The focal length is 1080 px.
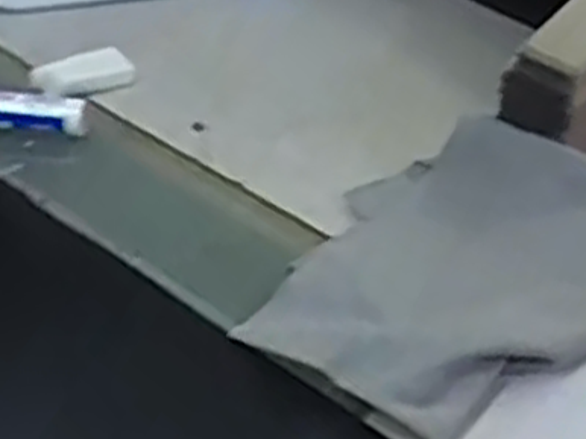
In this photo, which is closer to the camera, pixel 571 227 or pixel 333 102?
pixel 571 227

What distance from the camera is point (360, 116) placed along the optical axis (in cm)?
51.8

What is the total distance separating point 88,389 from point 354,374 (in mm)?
112

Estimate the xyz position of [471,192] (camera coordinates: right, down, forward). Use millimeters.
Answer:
(75, -12, 455)

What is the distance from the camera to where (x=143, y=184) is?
18.92 inches

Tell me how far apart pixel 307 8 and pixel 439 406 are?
0.980 ft

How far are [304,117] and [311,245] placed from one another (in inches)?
3.73

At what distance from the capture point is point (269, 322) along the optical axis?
1.317 feet

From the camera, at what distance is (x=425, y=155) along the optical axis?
1.602ft

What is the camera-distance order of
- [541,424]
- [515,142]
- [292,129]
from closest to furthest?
[541,424] < [515,142] < [292,129]

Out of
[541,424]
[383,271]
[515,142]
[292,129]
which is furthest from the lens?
[292,129]

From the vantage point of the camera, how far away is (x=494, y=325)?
393 mm

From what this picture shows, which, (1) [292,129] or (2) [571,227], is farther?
(1) [292,129]

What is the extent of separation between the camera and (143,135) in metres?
0.506

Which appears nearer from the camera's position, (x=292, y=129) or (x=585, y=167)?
(x=585, y=167)

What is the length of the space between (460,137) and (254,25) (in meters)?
0.160

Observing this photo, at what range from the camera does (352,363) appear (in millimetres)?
379

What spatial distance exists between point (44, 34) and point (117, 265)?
18.4cm

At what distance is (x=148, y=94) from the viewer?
534 mm

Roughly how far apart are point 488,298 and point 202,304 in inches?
4.23

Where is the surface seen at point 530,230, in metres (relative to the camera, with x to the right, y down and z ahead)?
(0.096, 0.004, 0.434)

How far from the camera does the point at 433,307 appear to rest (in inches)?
15.80

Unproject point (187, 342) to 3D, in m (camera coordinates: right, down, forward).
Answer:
(-0.039, 0.045, 0.410)
